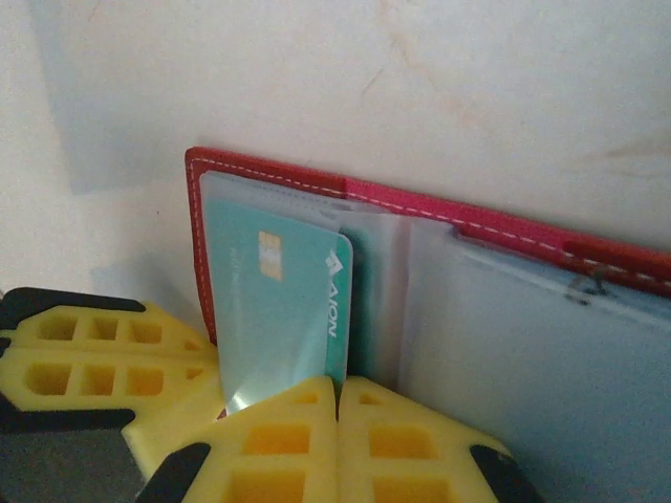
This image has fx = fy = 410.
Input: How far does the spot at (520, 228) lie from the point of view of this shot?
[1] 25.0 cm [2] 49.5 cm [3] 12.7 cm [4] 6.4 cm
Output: [4]
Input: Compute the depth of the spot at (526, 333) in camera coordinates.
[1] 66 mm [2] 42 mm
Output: [1]
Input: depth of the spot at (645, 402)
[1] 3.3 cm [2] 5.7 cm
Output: [2]
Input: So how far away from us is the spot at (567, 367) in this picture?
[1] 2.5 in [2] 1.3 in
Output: [1]
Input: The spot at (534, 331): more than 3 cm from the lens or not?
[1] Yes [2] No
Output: [1]
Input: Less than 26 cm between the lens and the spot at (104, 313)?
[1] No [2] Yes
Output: [2]
